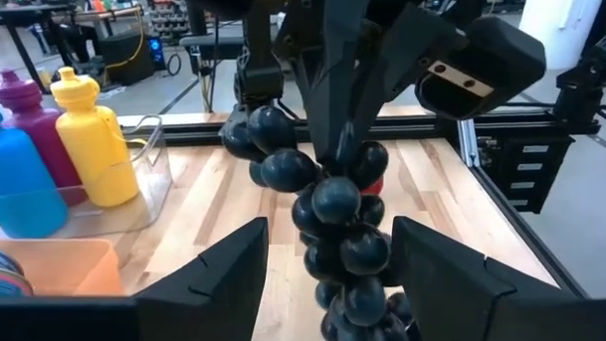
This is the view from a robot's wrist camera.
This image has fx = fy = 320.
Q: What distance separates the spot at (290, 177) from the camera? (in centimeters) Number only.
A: 11.4
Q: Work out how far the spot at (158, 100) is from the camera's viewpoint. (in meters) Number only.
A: 3.551
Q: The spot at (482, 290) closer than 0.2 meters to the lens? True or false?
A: True.
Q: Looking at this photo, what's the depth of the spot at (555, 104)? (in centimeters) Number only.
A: 63.6
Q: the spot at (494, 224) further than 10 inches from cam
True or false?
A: True.
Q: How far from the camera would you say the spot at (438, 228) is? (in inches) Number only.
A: 16.2
